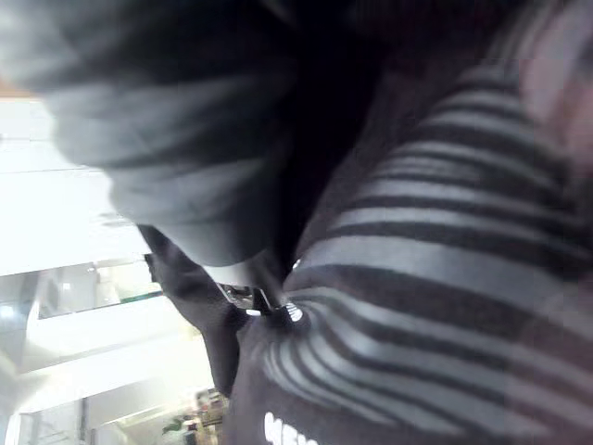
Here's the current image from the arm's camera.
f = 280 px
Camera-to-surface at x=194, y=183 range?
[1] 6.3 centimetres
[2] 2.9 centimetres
1
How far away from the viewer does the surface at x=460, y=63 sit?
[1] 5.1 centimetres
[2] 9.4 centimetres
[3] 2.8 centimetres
1
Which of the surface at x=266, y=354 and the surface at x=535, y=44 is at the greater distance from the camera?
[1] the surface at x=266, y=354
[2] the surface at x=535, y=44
1
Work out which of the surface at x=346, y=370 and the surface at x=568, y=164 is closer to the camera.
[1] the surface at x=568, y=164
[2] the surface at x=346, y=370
1
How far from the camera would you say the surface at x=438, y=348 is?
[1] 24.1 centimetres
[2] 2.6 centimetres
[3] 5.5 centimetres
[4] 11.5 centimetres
3
